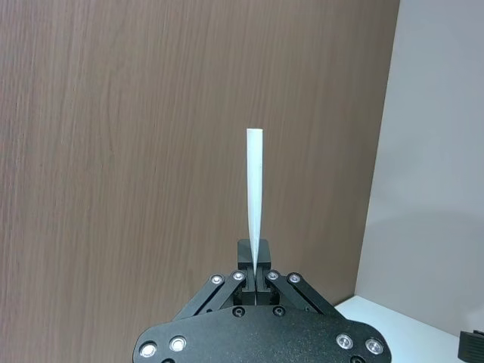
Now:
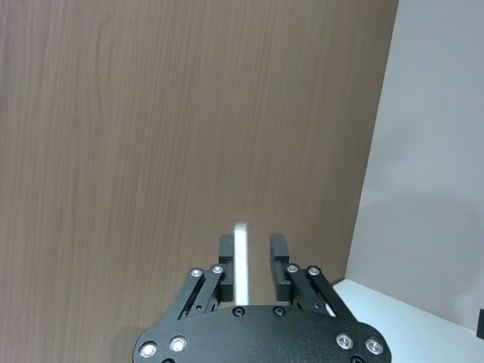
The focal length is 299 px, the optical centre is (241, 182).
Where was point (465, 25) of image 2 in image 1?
[461, 45]
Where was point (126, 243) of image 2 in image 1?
[135, 267]
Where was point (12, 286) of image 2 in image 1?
[33, 309]
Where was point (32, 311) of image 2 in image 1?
[50, 331]
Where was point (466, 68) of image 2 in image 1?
[464, 87]
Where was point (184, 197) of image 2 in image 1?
[189, 221]
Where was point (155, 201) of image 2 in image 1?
[162, 227]
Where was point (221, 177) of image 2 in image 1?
[224, 201]
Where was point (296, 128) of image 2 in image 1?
[297, 150]
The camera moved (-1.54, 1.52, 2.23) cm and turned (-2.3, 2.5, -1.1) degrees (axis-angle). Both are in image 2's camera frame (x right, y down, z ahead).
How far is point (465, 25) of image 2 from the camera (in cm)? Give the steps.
In image 1: (461, 45)
Lens distortion: small
Without the rotation = (461, 45) rotated by (2.3, -2.5, 1.1) degrees = (448, 39)
Disparity in x = 448 - 465 = -17 px
Pixels from centre = 448 - 241 = 207 px
Depth = (focal length * move right - pixels from centre * move ahead) / disparity = (299 * (-1.54) - 207 * 2.23) / (-17) = (-460.46 - 461.61) / (-17) = -922.07 / (-17) = 54.2 cm
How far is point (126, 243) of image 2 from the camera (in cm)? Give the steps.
In image 1: (135, 267)
Lens distortion: small
Without the rotation = (135, 267) rotated by (2.3, -2.5, 1.1) degrees = (120, 253)
Disparity in y = 253 - 243 = 10 px
Pixels from centre = 253 - 182 = 71 px
Depth = (focal length * move down - pixels from centre * move ahead) / disparity = (299 * 1.52 - 71 * 2.23) / 10 = (454.48 - 158.33) / 10 = 296.15 / 10 = 29.6 cm
